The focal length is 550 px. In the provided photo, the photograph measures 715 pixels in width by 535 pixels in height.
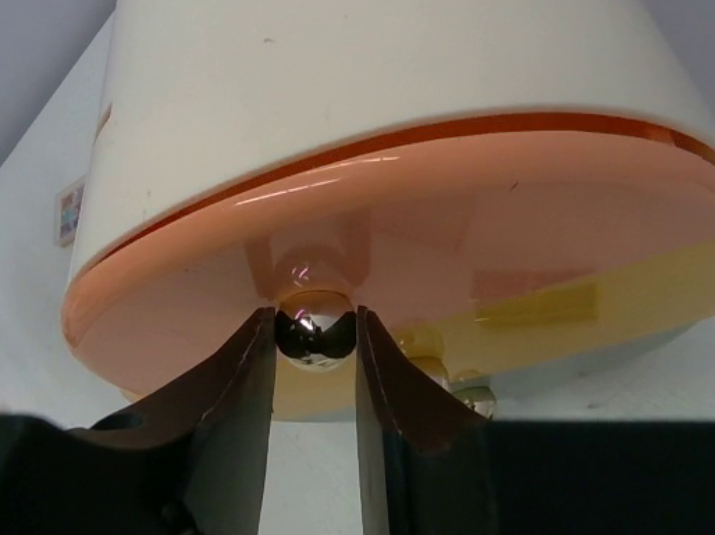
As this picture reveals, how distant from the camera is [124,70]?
0.544 feet

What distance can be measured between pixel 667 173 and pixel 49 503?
12.3 cm

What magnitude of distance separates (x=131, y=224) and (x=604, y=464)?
119 millimetres

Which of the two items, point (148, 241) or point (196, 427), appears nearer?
point (196, 427)

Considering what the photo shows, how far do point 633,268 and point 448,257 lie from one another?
6.0cm

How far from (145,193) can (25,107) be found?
0.776 metres

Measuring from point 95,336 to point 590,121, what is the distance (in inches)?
5.38

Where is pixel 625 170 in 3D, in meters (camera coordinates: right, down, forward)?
(0.055, -0.020, 0.112)

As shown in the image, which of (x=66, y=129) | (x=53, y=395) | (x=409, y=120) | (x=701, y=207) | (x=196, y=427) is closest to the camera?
(x=196, y=427)

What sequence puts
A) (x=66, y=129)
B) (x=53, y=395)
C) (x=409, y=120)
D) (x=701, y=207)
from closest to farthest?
(x=409, y=120) < (x=701, y=207) < (x=53, y=395) < (x=66, y=129)

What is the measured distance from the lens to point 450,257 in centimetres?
13.6

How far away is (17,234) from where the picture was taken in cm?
64.6

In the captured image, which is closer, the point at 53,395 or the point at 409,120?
the point at 409,120

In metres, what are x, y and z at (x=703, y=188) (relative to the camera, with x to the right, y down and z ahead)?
(0.078, -0.018, 0.123)

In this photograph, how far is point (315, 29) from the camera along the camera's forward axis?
0.125 m

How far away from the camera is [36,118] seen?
0.733 m

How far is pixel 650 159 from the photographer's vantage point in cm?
11.3

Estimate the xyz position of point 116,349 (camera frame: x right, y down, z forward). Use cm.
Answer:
(-7.2, 2.5, 16.1)

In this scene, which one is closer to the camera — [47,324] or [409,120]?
[409,120]

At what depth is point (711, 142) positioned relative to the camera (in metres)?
0.122

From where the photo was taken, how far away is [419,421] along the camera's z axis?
7.6cm

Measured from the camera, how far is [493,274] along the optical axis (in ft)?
0.489

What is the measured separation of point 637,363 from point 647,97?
21.9 centimetres
